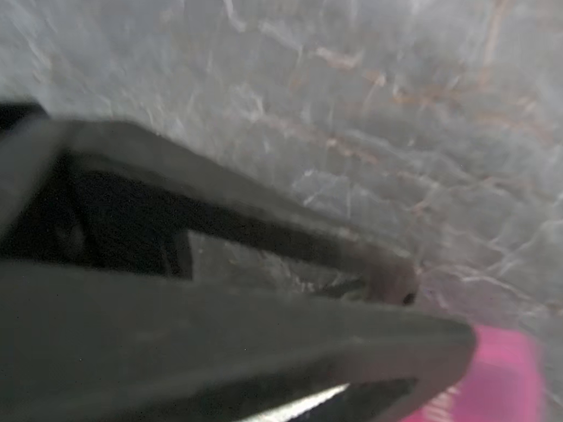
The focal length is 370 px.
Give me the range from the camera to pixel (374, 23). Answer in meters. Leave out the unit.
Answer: 0.105
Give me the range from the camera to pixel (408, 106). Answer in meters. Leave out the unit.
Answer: 0.101
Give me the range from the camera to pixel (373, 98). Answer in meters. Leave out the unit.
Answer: 0.105
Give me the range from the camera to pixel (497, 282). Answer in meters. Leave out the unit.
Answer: 0.091
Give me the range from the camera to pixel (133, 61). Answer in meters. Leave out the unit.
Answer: 0.139
